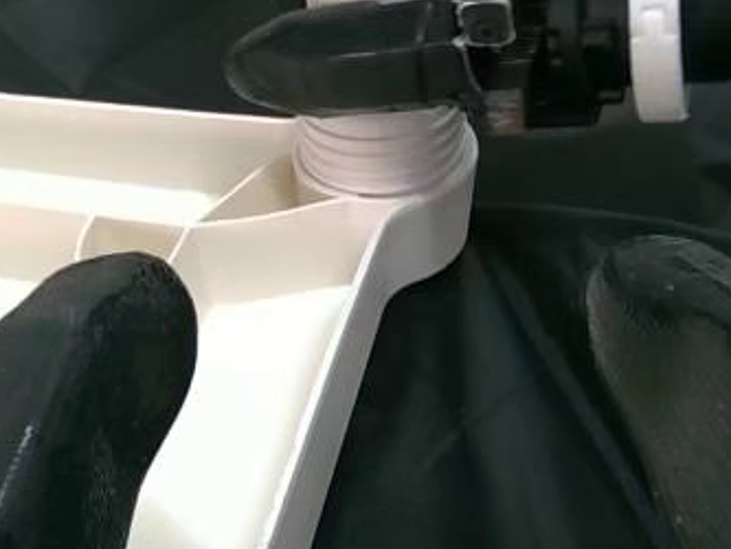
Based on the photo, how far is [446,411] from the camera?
249 mm

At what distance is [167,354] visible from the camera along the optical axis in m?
0.093

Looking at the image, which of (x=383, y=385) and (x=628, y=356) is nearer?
(x=628, y=356)

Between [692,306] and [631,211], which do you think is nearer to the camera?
[692,306]

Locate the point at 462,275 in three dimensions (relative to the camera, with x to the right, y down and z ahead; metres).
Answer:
(0.029, 0.000, 0.277)

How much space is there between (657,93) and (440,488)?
0.357 ft

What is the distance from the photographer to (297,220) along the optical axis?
23.6 cm

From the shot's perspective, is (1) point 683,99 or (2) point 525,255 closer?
(1) point 683,99

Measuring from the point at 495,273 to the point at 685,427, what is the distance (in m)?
0.193

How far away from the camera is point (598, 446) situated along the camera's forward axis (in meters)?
0.239

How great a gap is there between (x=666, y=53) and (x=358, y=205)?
3.26 inches

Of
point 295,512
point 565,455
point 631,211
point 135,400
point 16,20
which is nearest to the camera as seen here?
point 135,400

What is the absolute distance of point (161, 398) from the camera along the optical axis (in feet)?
0.296

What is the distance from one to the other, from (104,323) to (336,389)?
0.136 meters

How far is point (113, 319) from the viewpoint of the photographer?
7.9 centimetres

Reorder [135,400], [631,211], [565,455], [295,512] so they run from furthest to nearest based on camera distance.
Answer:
[631,211] → [565,455] → [295,512] → [135,400]

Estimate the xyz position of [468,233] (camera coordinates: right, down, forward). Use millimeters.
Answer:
(33, -13, 293)

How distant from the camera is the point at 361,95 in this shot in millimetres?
216

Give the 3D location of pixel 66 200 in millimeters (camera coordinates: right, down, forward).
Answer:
(-89, -22, 267)

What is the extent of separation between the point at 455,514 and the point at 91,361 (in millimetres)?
171

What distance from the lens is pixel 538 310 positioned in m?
0.267

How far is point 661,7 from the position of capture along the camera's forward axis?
19.4cm

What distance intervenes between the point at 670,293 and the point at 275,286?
16.5cm
